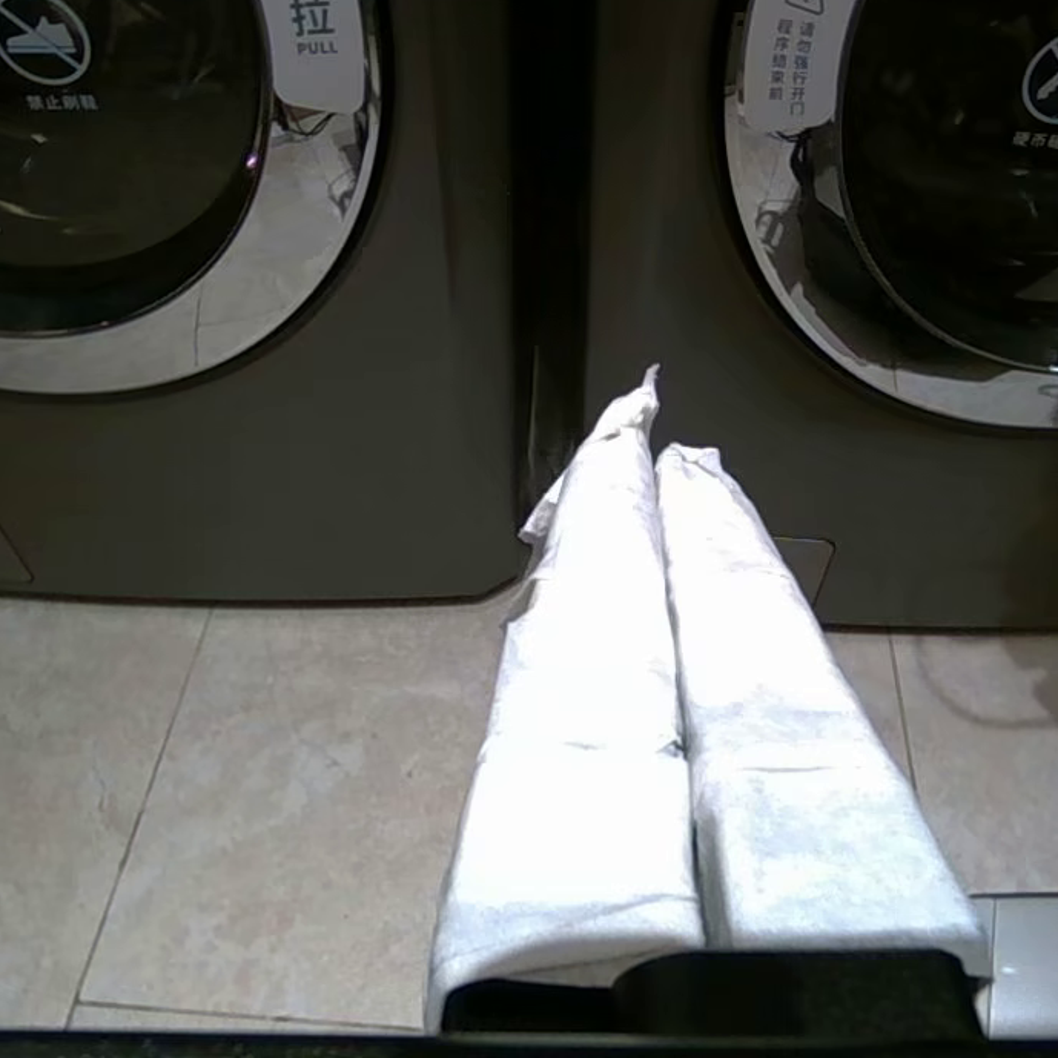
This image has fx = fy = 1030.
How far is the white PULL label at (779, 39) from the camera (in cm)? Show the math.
Physical size ~ 5.5 cm
Endpoints: (745, 32), (841, 52)
Size in pixels = sqrt((841 - 745)**2 + (52 - 32)**2) = 98 px
Distance = focal length * physical size / size in pixels = 1030 * 5.5 / 98 = 57.8 cm
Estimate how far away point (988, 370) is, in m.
0.719
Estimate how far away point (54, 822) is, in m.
0.873
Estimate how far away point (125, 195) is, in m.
0.661
